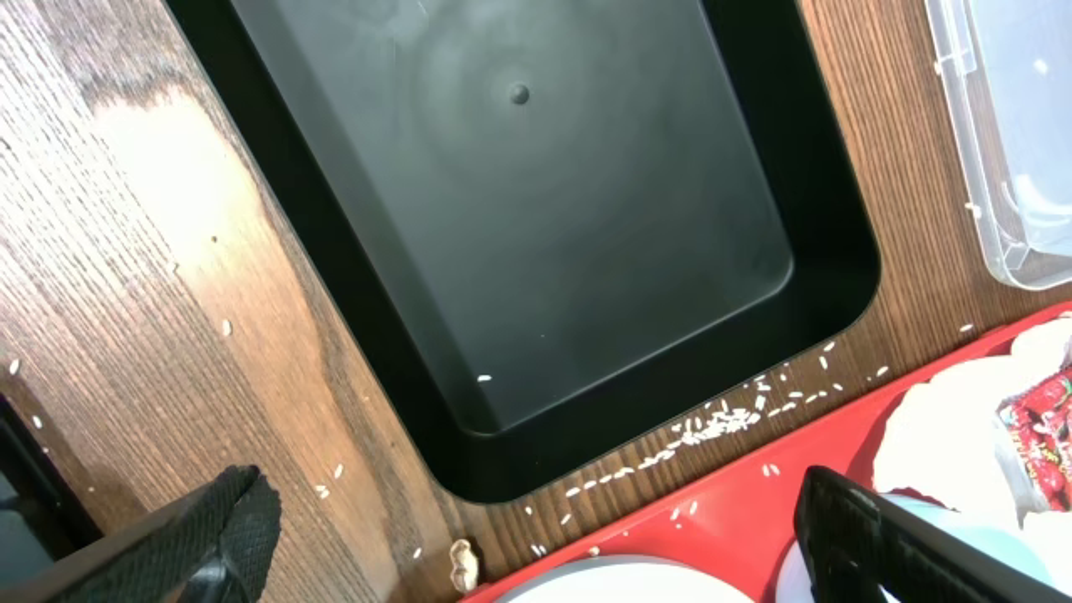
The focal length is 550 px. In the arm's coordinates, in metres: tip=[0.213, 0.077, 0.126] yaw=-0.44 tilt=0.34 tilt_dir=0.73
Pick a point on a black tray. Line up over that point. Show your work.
Black tray: pixel (556, 168)
Where the gripper would land: (488, 337)
Offset right in the picture ≈ 0.028 m
Offset up in the picture ≈ 0.070 m
Picture right, in the arm's axes = (cos(yaw), sin(yaw)) = (cos(-0.44), sin(-0.44)) = (0.905, -0.426)
Picture up, in the arm's axes = (-sin(yaw), cos(yaw)) = (0.426, 0.905)
Move = offset right * picture right + offset up * picture up = 0.028 * (0.905, -0.426) + 0.070 * (0.426, 0.905) = (0.055, 0.051) m
New position = tip + move = (0.213, 0.077) + (0.055, 0.051) = (0.268, 0.128) m
Distance to move = sqrt(0.055^2 + 0.051^2) = 0.075 m
Lined up already (within 0.02 m)? 0.075 >= 0.02, so no
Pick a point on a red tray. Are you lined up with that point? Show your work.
Red tray: pixel (731, 541)
Where the gripper would land: (488, 337)
Offset right in the picture ≈ 0.117 m
Offset up in the picture ≈ -0.103 m
Picture right, in the arm's axes = (cos(yaw), sin(yaw)) = (cos(-0.44), sin(-0.44)) = (0.905, -0.426)
Picture up, in the arm's axes = (-sin(yaw), cos(yaw)) = (0.426, 0.905)
Move = offset right * picture right + offset up * picture up = 0.117 * (0.905, -0.426) + (-0.103) * (0.426, 0.905) = (0.062, -0.143) m
New position = tip + move = (0.213, 0.077) + (0.062, -0.143) = (0.275, -0.066) m
Distance to move = sqrt(0.062^2 + (-0.143)^2) = 0.156 m
Lined up (within 0.02 m)? 0.156 >= 0.02, so no
